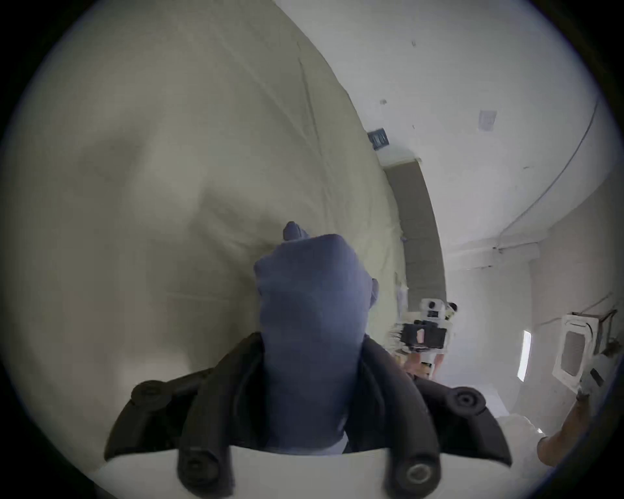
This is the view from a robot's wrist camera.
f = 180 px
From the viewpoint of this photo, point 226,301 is 4 in away.
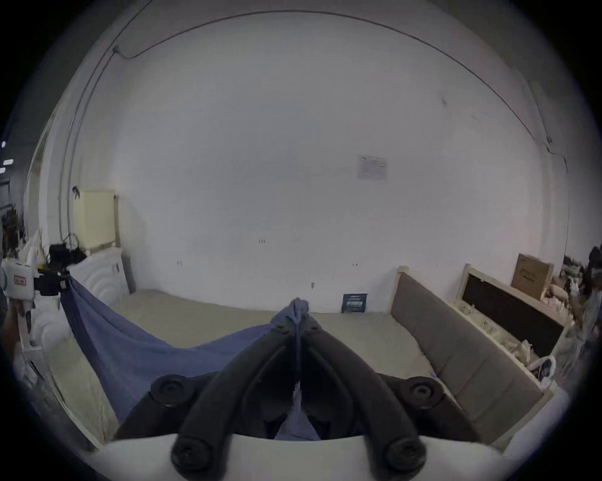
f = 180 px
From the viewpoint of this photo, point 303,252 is 44 in away.
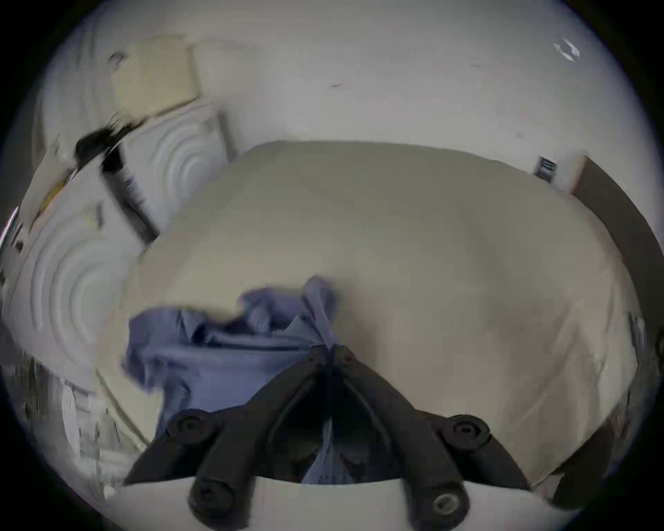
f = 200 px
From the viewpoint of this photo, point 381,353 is 9 in away.
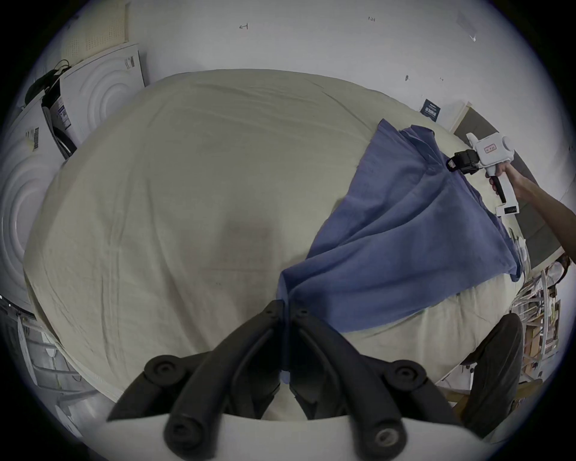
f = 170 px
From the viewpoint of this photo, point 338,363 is 2 in away.
